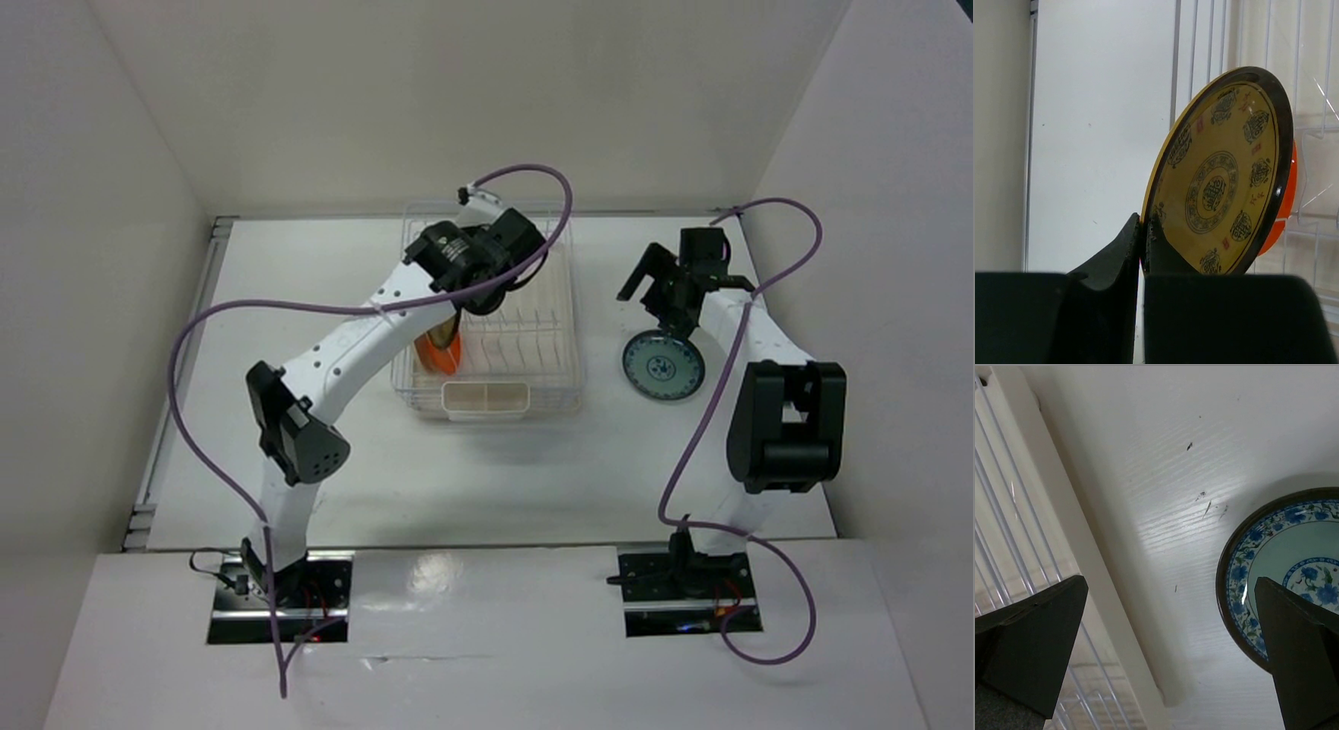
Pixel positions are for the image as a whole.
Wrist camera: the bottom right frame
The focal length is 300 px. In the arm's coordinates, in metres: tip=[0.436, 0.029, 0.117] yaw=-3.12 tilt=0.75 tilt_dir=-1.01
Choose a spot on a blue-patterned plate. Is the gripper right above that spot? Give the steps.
Blue-patterned plate: pixel (1319, 578)
Where the gripper would land: (1221, 546)
Error right in the picture ≈ 0.069 m
Error up in the picture ≈ -0.020 m
Picture right, in the arm's axes = (cos(yaw), sin(yaw)) = (cos(-3.12), sin(-3.12)) = (-1.000, -0.022)
Picture up, in the arm's axes = (-sin(yaw), cos(yaw)) = (0.022, -1.000)
Move = error right * picture right + error up * picture up = 0.069 * (-1.000, -0.022) + (-0.020) * (0.022, -1.000) = (-0.069, 0.018) m
New position = tip + move = (0.436, 0.029) + (-0.069, 0.018) = (0.367, 0.047) m
Distance to move = sqrt((-0.069)^2 + 0.018^2) = 0.071 m
Lined up (within 0.02 m)? 0.071 >= 0.02, so no
